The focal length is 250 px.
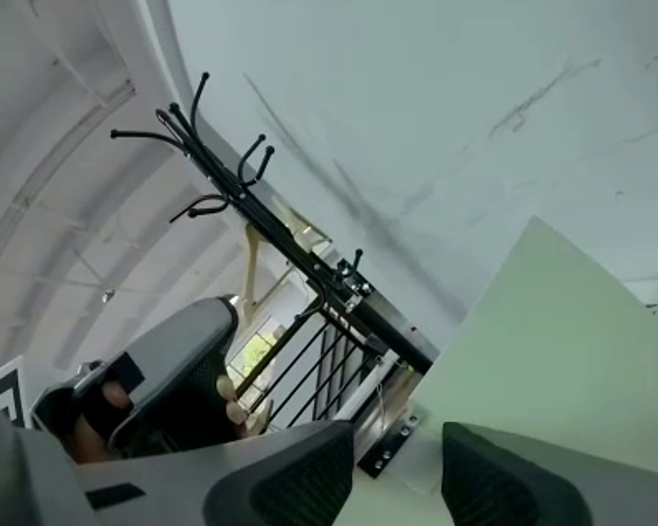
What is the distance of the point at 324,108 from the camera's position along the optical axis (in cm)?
52.1

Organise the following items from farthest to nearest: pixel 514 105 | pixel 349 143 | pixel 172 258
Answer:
pixel 172 258, pixel 349 143, pixel 514 105

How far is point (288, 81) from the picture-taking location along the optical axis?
54.2cm

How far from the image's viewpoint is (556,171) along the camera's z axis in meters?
0.227

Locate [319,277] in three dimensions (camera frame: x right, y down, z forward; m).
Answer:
(-0.022, 0.033, 0.603)

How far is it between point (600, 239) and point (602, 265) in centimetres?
4.9

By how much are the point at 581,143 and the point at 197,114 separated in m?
1.664

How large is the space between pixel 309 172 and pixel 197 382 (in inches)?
30.21

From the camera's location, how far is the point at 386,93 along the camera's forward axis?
372mm

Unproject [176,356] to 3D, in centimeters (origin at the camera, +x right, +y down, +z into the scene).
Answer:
(-7.8, 4.3, 11.6)

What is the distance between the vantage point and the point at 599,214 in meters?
0.201

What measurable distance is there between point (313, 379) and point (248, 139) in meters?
2.474

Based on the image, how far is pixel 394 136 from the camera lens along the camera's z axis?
0.428 m

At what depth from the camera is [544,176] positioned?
24.6 cm

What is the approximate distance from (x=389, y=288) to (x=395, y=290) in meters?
0.052

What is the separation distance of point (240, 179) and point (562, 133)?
650mm

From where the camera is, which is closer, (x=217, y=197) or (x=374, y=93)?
(x=374, y=93)

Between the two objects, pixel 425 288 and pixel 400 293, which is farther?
pixel 400 293

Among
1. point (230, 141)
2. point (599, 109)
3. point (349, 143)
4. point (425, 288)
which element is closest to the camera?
point (599, 109)

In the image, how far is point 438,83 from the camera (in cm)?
28.9

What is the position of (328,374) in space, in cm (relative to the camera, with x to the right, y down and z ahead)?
(-4.9, 125.7, 270.4)

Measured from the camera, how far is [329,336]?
111.68 inches
